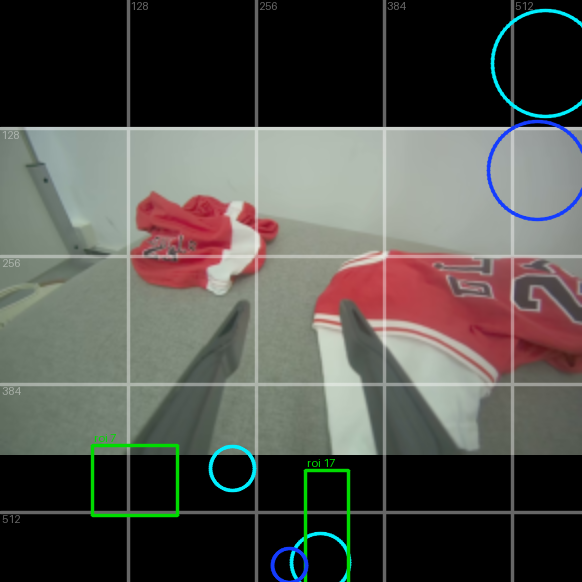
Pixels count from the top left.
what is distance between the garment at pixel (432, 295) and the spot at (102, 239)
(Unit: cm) 104.4 centimeters
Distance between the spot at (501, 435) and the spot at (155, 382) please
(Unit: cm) 28.8 centimeters
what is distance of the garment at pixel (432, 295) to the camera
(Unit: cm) 22.2 centimeters
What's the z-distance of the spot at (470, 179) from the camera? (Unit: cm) 51.7 centimeters
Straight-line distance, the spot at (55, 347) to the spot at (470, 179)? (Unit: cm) 81.3 centimeters
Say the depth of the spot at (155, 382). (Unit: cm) 17.9 centimeters
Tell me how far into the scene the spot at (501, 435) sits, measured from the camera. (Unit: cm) 16.8 centimeters
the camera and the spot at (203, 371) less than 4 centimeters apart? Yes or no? no
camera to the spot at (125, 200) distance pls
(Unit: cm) 68.8 centimeters
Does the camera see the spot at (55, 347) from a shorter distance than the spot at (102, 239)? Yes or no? yes
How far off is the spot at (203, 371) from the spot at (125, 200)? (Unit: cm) 87.6 centimeters
